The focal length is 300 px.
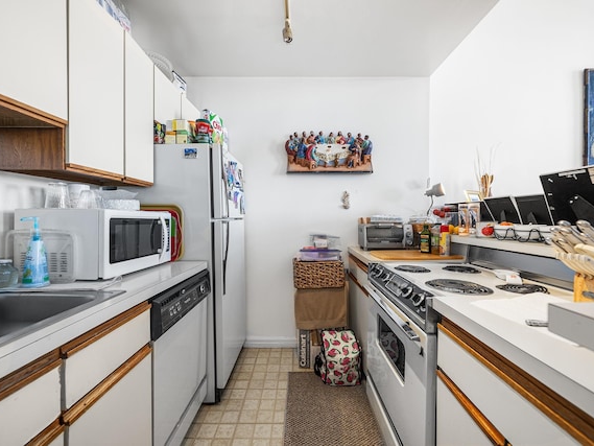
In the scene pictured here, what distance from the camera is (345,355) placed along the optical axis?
2.23 metres

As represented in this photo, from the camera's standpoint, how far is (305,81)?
292 centimetres

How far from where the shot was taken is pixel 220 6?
1.97 m

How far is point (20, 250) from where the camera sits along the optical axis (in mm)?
1343

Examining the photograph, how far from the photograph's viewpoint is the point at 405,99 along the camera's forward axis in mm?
2925

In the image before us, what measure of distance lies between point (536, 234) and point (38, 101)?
7.16 ft

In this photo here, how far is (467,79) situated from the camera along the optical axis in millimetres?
2547

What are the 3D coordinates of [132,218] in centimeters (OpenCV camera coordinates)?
(-83, -2, 155)

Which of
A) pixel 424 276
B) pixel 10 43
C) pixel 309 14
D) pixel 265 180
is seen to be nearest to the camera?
pixel 10 43

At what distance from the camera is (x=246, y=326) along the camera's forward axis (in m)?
2.93

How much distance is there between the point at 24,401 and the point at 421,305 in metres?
1.24

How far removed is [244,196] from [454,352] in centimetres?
225

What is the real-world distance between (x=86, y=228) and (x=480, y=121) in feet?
9.17

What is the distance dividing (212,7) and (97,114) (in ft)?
3.64

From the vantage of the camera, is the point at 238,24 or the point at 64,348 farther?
the point at 238,24

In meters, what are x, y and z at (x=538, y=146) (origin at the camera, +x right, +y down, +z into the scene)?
(1.71, -0.54, 2.12)

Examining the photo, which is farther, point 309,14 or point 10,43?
point 309,14

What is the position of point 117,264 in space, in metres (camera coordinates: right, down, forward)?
(-0.82, 0.19, 1.41)

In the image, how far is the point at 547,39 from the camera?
2040 mm

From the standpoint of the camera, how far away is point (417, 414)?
4.03 ft

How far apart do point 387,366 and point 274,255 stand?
157 cm

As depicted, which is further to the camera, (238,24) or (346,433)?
(238,24)

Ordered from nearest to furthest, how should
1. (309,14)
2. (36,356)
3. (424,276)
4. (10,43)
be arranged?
(36,356)
(10,43)
(424,276)
(309,14)
